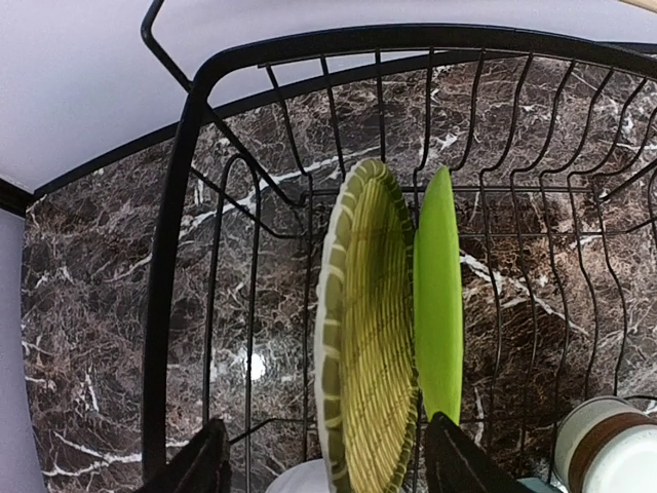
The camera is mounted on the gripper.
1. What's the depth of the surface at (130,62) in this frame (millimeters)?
263mm.
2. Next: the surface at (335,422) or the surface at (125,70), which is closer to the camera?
The surface at (335,422).
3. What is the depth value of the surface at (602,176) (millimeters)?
249mm.
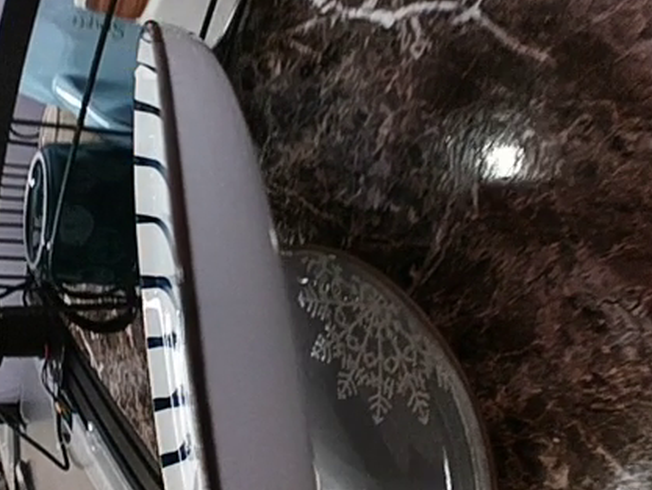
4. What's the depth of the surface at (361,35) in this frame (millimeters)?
243mm.
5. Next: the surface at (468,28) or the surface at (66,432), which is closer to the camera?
The surface at (468,28).
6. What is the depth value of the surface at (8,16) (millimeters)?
172mm.
